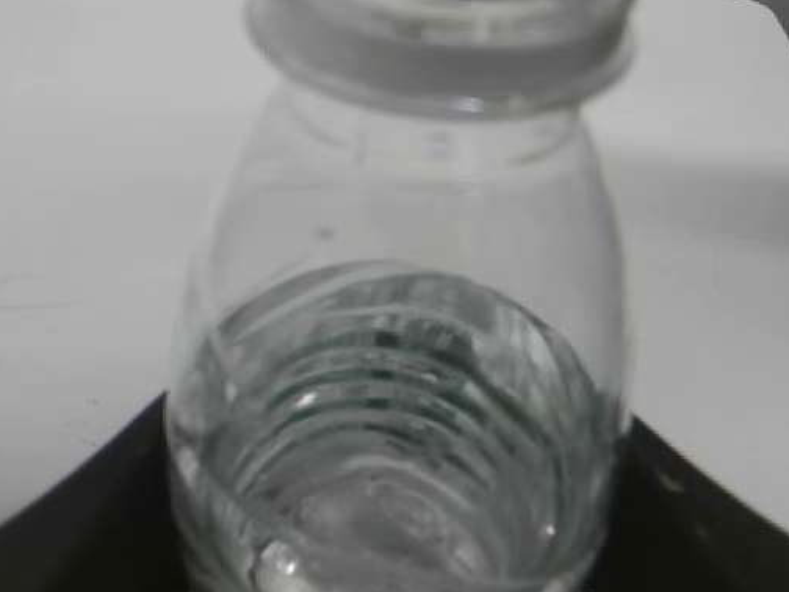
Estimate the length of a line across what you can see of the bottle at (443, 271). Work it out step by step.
Physical size ≈ 14.6 cm
Opposite edges: (195, 256), (622, 282)
Size in pixels = sqrt((622 - 195)^2 + (282 - 256)^2) = 428 px
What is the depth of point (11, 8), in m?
0.440
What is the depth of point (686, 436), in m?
0.206
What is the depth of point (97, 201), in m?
0.291
